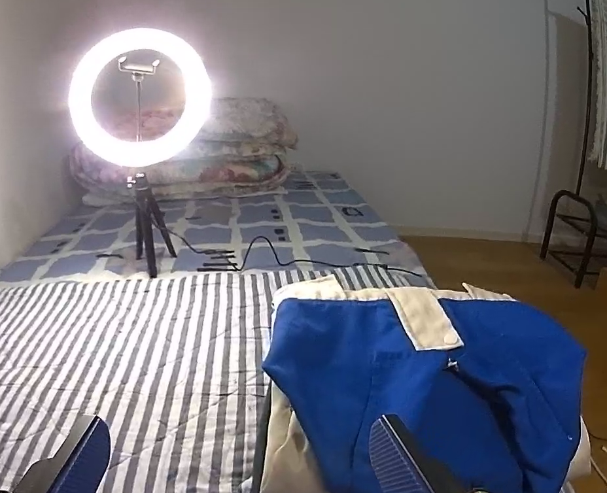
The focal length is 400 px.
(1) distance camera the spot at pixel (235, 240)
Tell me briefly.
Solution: The z-distance from the camera to the spot at pixel (235, 240) is 93.3 centimetres.
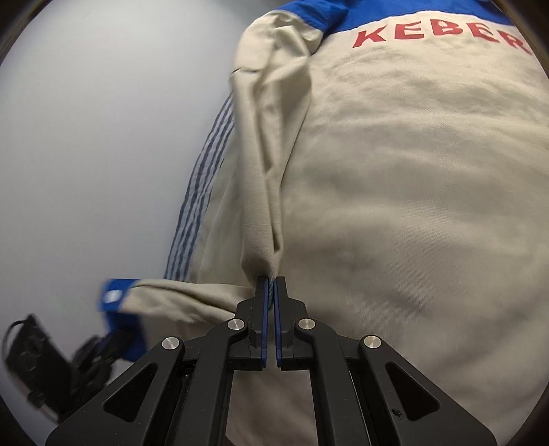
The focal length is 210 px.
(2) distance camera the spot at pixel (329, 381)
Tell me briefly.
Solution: The z-distance from the camera to the spot at pixel (329, 381) is 4.8 centimetres.
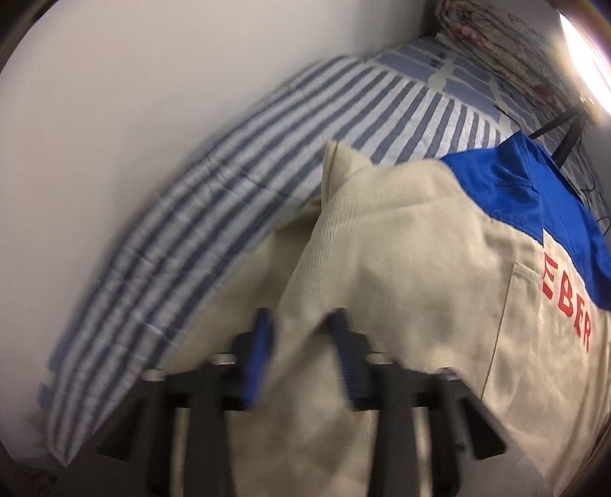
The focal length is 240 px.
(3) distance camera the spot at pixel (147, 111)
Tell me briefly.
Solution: The z-distance from the camera to the spot at pixel (147, 111) is 12.5 centimetres.
